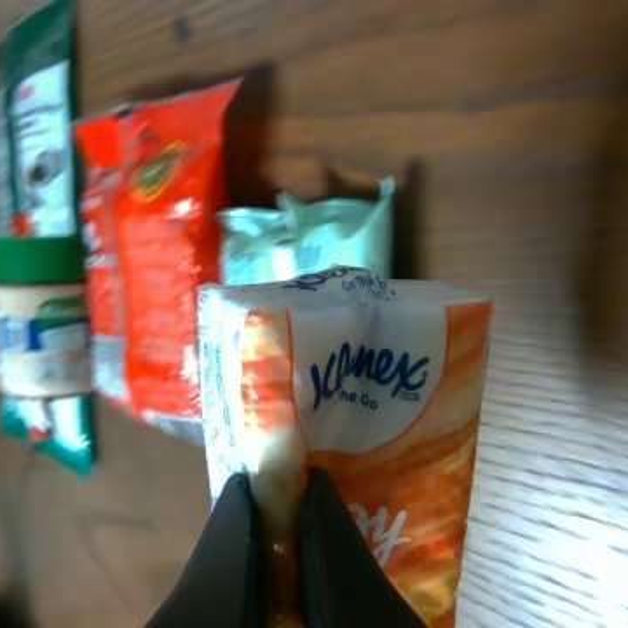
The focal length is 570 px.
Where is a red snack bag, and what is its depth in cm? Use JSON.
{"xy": [150, 145], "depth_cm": 24.8}
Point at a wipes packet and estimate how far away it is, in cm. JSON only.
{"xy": [285, 243], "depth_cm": 19.7}
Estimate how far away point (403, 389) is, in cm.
9.6
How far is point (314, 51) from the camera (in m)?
0.209
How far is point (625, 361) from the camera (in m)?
0.147
